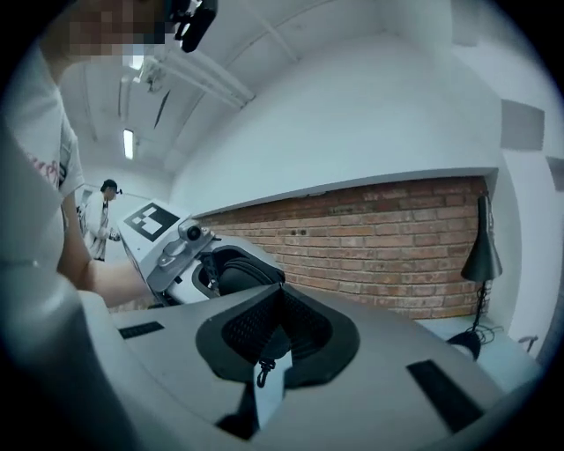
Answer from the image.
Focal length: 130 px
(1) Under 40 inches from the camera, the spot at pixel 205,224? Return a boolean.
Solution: false
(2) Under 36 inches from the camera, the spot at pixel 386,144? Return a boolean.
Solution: true
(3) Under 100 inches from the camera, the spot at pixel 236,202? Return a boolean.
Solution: true
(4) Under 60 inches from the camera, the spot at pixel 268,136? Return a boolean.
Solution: true
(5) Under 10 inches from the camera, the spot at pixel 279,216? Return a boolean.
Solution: false
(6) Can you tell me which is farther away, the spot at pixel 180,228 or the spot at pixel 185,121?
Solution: the spot at pixel 185,121
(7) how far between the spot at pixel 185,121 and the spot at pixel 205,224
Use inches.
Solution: around 70 inches
